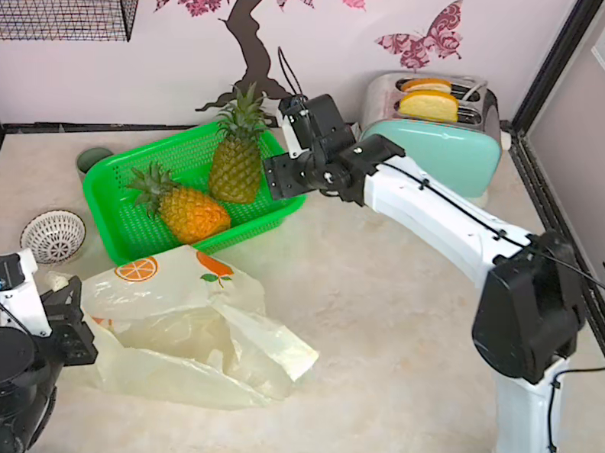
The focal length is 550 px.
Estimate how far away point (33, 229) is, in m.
1.01
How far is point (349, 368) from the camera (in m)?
0.90
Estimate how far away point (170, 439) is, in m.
0.83
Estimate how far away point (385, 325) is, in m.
0.94
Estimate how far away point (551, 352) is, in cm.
54.5
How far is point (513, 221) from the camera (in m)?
1.08
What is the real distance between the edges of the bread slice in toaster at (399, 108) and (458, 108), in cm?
10.3
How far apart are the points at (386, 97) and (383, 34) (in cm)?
14.9
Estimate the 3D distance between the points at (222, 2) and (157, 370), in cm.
67.9
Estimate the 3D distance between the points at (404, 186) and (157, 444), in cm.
53.2
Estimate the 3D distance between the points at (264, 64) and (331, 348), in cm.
58.6
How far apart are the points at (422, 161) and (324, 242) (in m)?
0.23
